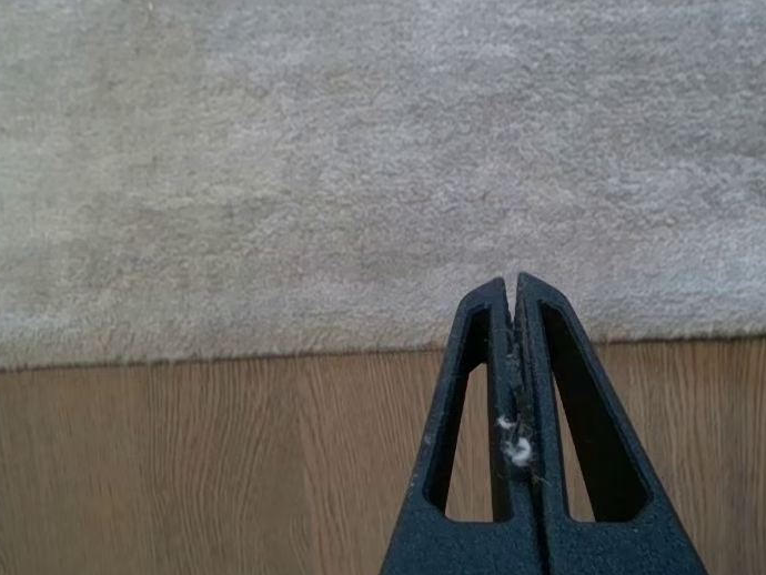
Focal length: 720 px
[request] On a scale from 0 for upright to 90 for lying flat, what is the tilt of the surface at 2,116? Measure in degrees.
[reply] 87°
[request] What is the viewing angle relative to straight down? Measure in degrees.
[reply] 9°
